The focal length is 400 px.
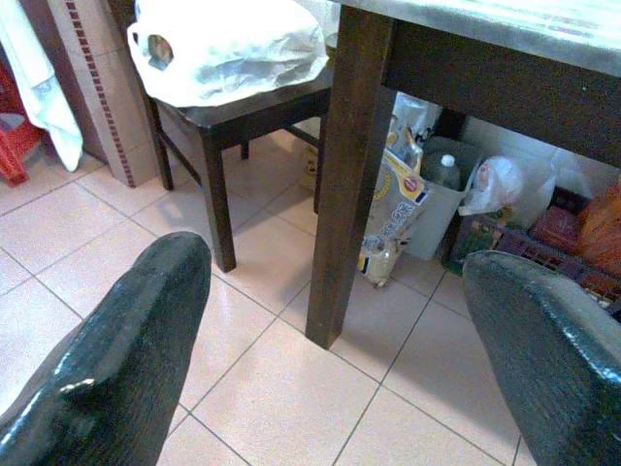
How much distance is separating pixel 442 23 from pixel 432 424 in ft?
2.403

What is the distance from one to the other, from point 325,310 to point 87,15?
823 mm

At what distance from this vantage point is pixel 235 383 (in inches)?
31.90

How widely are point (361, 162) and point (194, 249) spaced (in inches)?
17.67

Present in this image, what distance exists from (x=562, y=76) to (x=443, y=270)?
77.9cm

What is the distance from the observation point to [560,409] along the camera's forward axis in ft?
0.218

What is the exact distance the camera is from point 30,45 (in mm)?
951

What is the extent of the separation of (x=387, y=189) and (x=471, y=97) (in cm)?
43.6

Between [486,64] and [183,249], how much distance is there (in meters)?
0.371

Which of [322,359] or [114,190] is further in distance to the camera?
[114,190]

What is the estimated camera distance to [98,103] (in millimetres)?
999

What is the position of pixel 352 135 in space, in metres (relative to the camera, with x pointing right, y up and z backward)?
(0.048, 0.123, -0.503)

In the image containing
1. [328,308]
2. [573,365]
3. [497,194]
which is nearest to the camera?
[573,365]

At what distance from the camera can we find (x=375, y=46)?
16.37 inches

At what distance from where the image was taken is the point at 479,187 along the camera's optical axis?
91.2 centimetres

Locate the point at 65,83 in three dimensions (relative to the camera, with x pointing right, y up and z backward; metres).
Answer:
(-0.665, 0.398, -1.047)

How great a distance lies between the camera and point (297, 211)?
45.90 inches

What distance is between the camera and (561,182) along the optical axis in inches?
40.47

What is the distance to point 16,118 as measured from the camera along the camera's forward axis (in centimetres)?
123.7

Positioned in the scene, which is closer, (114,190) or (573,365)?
(573,365)

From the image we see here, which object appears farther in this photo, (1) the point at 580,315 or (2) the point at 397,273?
(2) the point at 397,273

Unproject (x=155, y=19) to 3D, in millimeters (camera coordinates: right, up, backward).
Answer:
(-281, 375, -694)

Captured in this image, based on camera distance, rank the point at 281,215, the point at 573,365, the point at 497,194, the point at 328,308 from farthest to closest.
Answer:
the point at 281,215
the point at 497,194
the point at 328,308
the point at 573,365
